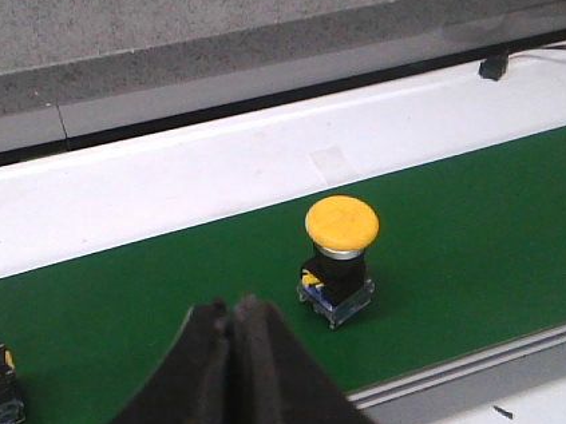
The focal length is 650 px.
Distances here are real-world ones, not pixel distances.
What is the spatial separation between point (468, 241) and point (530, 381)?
99mm

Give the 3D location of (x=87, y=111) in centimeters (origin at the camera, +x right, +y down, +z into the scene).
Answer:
(-17.8, -9.1, 58.4)

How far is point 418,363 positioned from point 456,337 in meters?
0.03

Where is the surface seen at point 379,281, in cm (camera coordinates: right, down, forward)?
(5.9, 4.2, 40.9)

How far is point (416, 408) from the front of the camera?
16.84 inches

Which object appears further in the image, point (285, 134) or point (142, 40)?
point (285, 134)

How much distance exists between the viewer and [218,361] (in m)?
0.10

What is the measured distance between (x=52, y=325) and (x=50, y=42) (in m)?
0.28

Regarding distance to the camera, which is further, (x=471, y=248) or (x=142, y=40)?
(x=142, y=40)

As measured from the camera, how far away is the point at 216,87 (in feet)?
2.01

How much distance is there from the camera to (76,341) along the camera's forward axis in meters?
0.38

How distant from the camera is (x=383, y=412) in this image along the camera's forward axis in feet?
1.40

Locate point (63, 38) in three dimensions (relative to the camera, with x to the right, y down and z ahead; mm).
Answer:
(-190, -151, 554)

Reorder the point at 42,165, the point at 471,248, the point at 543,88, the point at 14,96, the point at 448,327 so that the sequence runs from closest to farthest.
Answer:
the point at 448,327 → the point at 471,248 → the point at 14,96 → the point at 42,165 → the point at 543,88

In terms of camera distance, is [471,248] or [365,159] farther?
[365,159]

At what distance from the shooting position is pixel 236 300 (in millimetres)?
399

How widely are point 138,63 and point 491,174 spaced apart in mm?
298

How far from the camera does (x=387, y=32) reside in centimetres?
61.5

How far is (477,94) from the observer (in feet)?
2.14

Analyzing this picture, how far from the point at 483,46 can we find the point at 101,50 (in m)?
0.39

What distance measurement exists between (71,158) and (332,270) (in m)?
0.33

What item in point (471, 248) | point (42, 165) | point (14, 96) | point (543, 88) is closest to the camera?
point (471, 248)

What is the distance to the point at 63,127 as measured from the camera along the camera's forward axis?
588mm
